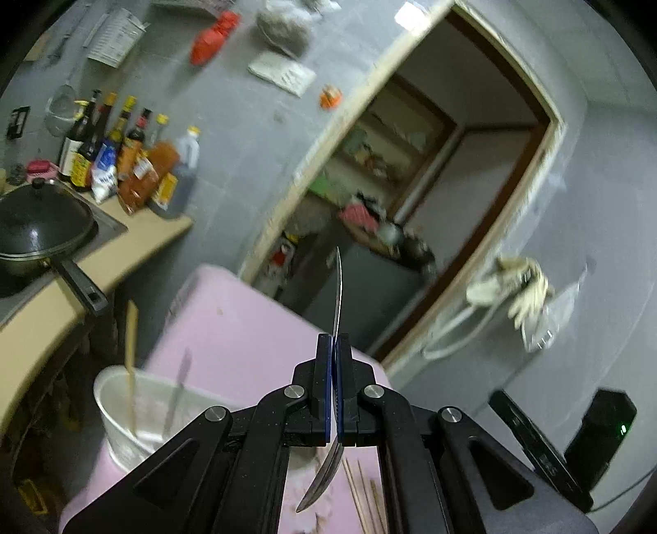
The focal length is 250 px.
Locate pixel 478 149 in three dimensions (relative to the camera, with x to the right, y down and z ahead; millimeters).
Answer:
(1021, -877, 1353)

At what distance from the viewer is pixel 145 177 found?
0.465 metres

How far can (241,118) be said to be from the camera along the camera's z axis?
0.556 m

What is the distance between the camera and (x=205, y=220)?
67.4 centimetres

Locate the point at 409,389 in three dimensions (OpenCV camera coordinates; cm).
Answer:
(35.7, 50.7, 102.1)

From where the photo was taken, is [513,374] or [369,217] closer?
[513,374]

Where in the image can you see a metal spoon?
(338, 288)

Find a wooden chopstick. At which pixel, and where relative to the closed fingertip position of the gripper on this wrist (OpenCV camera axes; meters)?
[131, 362], offset (-0.152, 0.031, 0.010)

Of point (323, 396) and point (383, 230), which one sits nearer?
point (323, 396)

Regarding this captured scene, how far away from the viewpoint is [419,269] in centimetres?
131.3

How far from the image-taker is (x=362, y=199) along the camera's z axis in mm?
1923

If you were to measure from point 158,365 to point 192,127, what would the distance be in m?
0.574

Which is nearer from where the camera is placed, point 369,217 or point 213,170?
point 213,170

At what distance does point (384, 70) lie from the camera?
1.766ft

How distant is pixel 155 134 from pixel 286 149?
401 millimetres

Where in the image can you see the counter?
(49, 295)

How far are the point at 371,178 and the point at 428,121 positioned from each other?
0.732 m

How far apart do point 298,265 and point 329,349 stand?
1659 millimetres

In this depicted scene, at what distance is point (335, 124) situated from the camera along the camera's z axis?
0.606 meters

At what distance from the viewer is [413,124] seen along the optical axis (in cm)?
174.3
